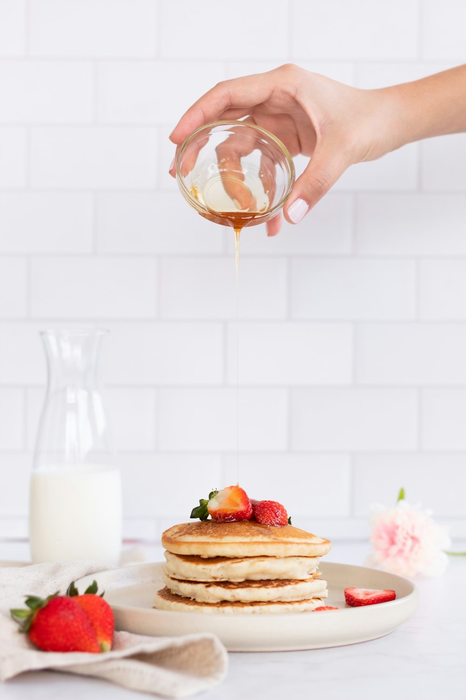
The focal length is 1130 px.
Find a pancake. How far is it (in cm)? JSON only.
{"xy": [230, 607], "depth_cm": 68.9}
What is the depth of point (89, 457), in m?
0.886
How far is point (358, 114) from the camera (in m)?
0.872
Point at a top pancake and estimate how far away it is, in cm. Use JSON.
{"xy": [242, 540], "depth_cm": 70.5}
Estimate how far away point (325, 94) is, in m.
0.863
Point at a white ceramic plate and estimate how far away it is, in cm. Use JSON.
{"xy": [263, 626], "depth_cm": 64.4}
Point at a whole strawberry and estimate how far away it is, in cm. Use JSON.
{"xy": [57, 624], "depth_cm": 62.4}
